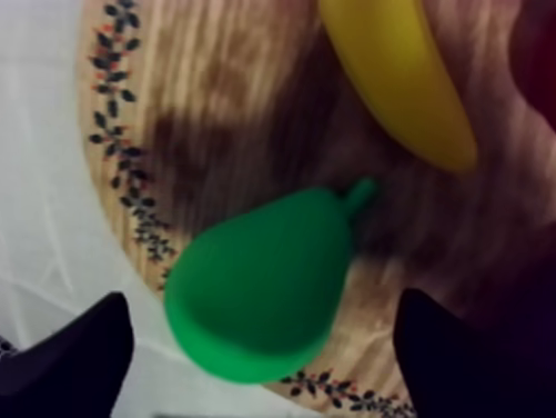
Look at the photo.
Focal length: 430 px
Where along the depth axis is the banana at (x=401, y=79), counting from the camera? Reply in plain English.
Looks like 11.5 centimeters.
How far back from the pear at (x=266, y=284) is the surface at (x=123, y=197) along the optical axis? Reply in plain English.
Something like 6.0 centimeters.
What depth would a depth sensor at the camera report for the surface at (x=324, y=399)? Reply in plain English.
The camera is 21.2 centimeters from the surface at (x=324, y=399).
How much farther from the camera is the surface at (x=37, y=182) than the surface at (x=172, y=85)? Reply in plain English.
5.9 centimeters, approximately.
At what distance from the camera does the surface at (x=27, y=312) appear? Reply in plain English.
29.9 centimeters, roughly.
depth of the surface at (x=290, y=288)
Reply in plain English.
It's about 14.0 centimeters away.
